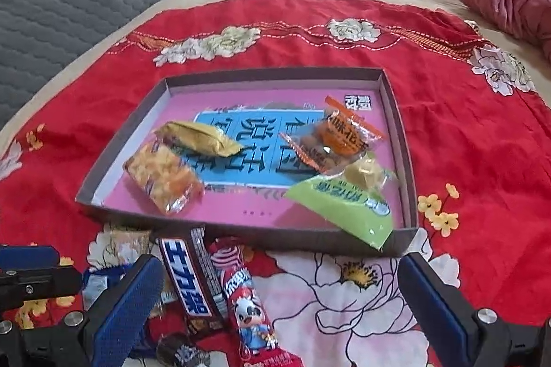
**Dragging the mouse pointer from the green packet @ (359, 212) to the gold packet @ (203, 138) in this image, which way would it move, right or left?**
Left

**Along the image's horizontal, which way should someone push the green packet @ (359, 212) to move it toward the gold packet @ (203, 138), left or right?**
Left

